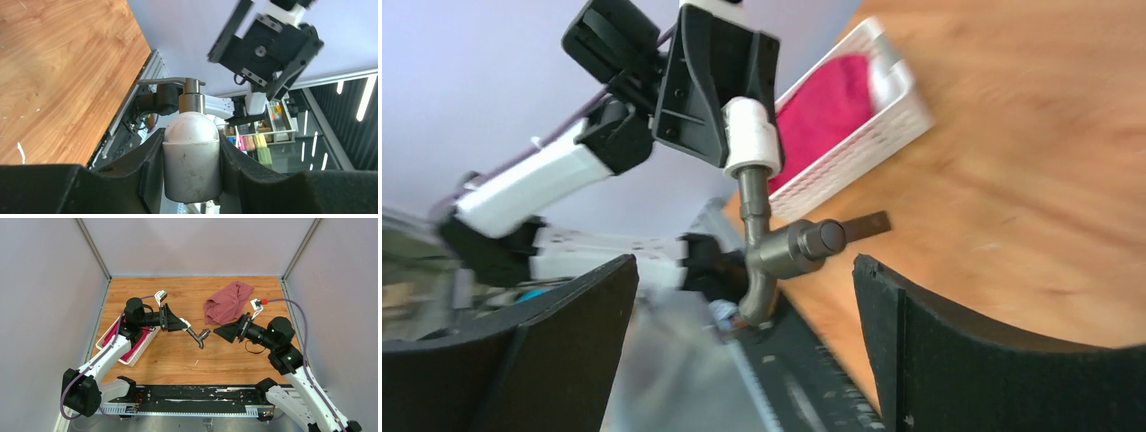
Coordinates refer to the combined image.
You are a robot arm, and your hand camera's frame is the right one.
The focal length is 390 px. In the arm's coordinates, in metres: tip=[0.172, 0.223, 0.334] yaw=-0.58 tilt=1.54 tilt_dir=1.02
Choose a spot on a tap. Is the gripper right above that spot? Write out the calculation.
Tap: pixel (788, 247)
Going straight down, the gripper lands at: (1015, 400)
Error right in the picture ~ -0.015 m
Error up in the picture ~ 0.036 m
Picture right, in the arm's axes = (cos(yaw), sin(yaw)) = (cos(-0.58), sin(-0.58)) = (0.836, -0.548)
Picture up, in the arm's axes = (-sin(yaw), cos(yaw)) = (0.548, 0.836)
Move = error right * picture right + error up * picture up = -0.015 * (0.836, -0.548) + 0.036 * (0.548, 0.836) = (0.007, 0.038) m
New position = tip + move = (0.172, 0.223) + (0.007, 0.038) = (0.179, 0.261) m
Length of the move = sqrt(0.007**2 + 0.038**2) = 0.039 m
Lined up (within 0.02 m)? 0.039 >= 0.02, so no
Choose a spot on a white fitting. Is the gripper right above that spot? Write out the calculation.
White fitting: pixel (750, 135)
Going straight down, the gripper lands at: (1015, 400)
Error right in the picture ~ -0.025 m
Error up in the picture ~ 0.116 m
Picture right, in the arm's axes = (cos(yaw), sin(yaw)) = (cos(-0.58), sin(-0.58)) = (0.836, -0.548)
Picture up, in the arm's axes = (-sin(yaw), cos(yaw)) = (0.548, 0.836)
Move = error right * picture right + error up * picture up = -0.025 * (0.836, -0.548) + 0.116 * (0.548, 0.836) = (0.043, 0.111) m
New position = tip + move = (0.172, 0.223) + (0.043, 0.111) = (0.215, 0.334) m
Length of the move = sqrt(0.043**2 + 0.111**2) = 0.119 m
Lined up (within 0.02 m)? 0.119 >= 0.02, so no
